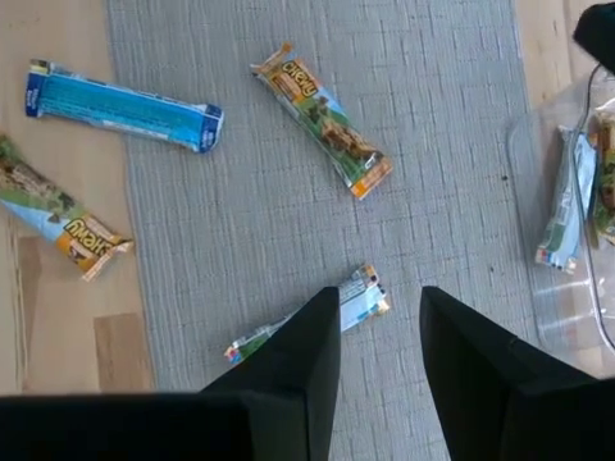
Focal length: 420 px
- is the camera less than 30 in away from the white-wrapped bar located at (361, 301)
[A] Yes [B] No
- [A]
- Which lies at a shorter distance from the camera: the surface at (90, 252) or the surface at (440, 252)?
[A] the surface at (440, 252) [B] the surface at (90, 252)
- [B]
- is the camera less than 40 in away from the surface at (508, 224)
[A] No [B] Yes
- [B]
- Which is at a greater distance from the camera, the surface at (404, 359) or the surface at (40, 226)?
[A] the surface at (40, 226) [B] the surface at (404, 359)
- [B]
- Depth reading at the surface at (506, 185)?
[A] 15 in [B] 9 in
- [A]
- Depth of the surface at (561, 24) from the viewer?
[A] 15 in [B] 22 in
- [A]
